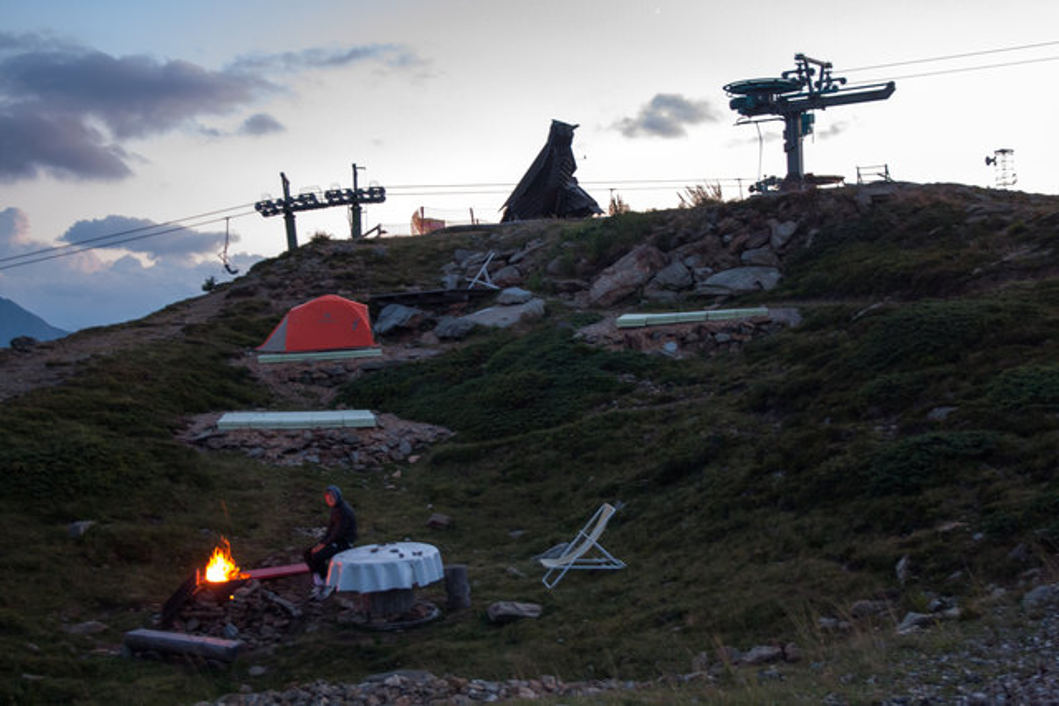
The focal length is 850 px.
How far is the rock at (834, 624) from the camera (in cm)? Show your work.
Endpoints: (817, 623), (851, 625)
Actual size ≈ 26.6 cm
Apparent size = √((851 − 817)² + (625 − 623)²) = 34 px
Depth = focal length × actual size / apparent size = 850 × 26.6 / 34 = 665.0 cm
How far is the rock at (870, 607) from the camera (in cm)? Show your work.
Endpoints: (849, 608), (891, 608)
Actual size ≈ 33.8 cm
Apparent size = 891 − 849 = 42 px
Depth = focal length × actual size / apparent size = 850 × 33.8 / 42 = 684.0 cm
